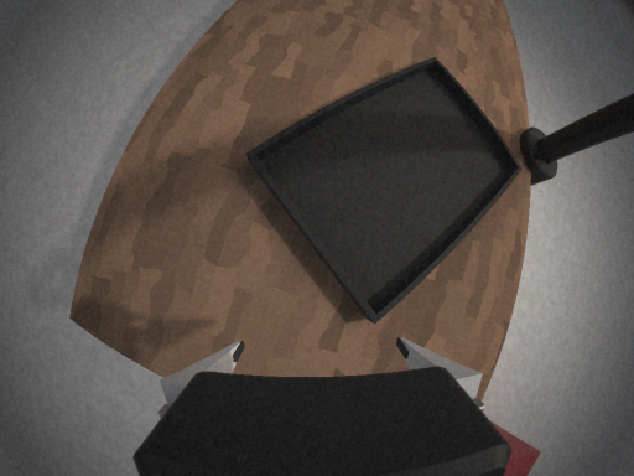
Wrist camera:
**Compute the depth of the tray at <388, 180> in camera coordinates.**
About 269 millimetres.

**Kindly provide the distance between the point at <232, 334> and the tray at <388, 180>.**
About 222 millimetres.

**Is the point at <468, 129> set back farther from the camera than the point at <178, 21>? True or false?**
False.

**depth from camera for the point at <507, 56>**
About 350 millimetres.

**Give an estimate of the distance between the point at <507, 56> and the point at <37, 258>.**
About 2047 millimetres.

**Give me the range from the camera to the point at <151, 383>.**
About 906 millimetres.

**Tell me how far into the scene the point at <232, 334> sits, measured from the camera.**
About 234 millimetres.

